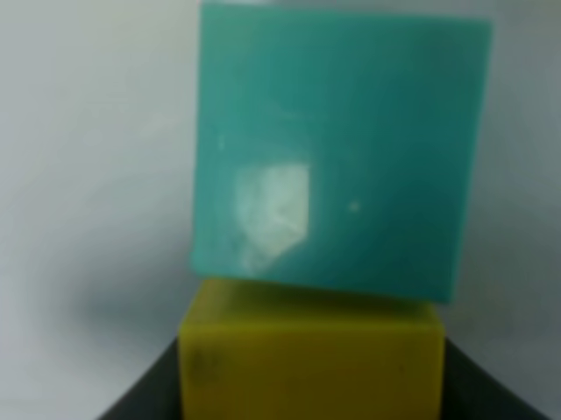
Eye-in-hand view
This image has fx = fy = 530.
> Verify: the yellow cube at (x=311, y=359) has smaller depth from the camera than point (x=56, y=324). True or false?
True.
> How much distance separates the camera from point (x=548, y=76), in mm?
123 mm from the camera.
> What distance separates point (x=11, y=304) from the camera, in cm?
Maybe 14.5 cm.
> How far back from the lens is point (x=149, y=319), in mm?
The depth is 142 mm.
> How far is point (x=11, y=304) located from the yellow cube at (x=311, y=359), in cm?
That's roughly 9.2 cm.
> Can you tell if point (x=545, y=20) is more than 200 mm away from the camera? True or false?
False.
